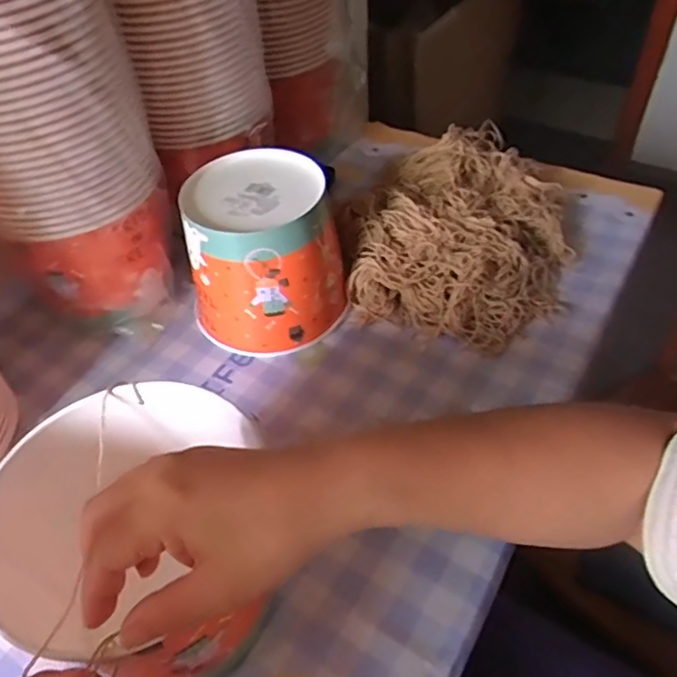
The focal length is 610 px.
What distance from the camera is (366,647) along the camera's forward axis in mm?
405

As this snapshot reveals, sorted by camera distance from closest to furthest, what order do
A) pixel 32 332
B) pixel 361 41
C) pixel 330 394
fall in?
pixel 330 394
pixel 32 332
pixel 361 41

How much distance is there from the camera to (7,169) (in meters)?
0.459

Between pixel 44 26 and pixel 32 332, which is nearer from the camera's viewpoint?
pixel 44 26

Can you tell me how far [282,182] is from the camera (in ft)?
1.846

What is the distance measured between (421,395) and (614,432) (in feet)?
0.760

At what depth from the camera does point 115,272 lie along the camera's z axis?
56.8cm

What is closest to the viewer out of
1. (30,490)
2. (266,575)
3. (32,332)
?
(266,575)

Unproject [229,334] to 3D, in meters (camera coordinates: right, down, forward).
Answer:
(-0.105, -0.004, 0.582)

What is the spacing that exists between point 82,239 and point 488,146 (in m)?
0.474

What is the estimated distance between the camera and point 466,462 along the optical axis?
30.6 centimetres

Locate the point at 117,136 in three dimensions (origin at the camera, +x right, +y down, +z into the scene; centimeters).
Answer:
(-18.3, -16.7, 49.7)

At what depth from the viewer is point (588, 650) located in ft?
1.874

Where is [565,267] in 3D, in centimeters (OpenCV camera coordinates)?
(24.1, -7.6, 65.5)

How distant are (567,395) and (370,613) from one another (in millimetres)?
259

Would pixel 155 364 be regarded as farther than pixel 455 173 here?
No

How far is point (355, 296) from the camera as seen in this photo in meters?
0.612

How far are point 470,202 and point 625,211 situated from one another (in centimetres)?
23.5

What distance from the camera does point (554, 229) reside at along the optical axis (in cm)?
65.0

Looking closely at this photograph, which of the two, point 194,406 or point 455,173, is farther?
point 455,173

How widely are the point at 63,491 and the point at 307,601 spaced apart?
0.181m

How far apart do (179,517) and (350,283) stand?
38.8 centimetres

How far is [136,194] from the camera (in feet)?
1.748
